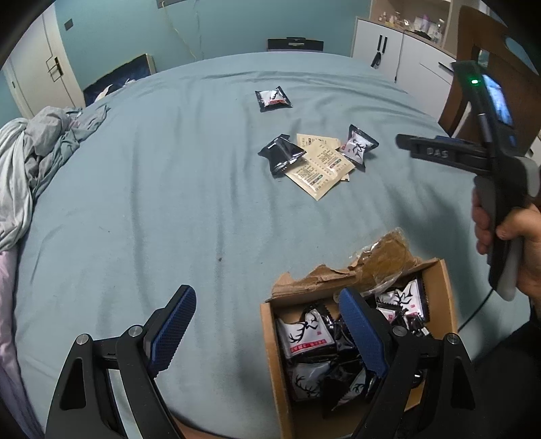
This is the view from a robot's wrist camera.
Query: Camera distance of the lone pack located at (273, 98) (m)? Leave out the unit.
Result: 0.360
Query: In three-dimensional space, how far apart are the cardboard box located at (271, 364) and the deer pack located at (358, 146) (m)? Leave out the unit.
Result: 0.308
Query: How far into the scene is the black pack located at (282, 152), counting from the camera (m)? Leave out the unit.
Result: 0.278
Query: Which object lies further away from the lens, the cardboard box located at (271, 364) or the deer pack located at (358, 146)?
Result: deer pack
